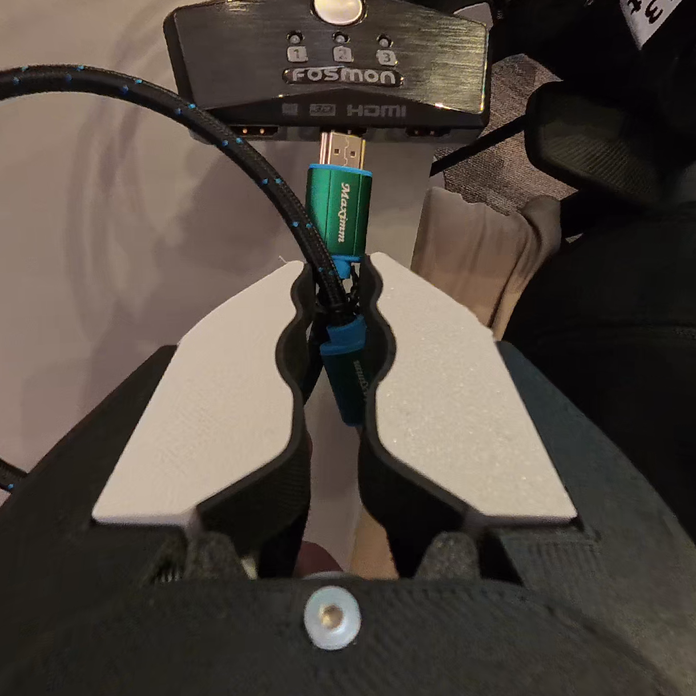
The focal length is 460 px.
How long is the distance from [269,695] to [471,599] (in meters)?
0.023

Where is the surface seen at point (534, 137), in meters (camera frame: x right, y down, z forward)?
(0.134, -0.154, 0.321)

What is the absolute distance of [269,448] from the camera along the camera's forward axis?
0.242 ft

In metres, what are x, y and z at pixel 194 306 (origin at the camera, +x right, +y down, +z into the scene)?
(-0.090, -0.026, 0.264)

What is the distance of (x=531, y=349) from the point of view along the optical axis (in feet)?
1.137

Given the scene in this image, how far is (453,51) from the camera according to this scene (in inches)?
5.16

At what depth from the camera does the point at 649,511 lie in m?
0.067

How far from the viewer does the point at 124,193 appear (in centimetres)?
24.5

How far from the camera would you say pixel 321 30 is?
0.402 feet

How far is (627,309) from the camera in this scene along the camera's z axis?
0.980 feet

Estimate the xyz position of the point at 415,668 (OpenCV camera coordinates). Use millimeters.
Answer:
(7, 31, 49)

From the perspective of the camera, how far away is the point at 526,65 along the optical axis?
1.433 meters

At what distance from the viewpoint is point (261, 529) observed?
2.99 inches
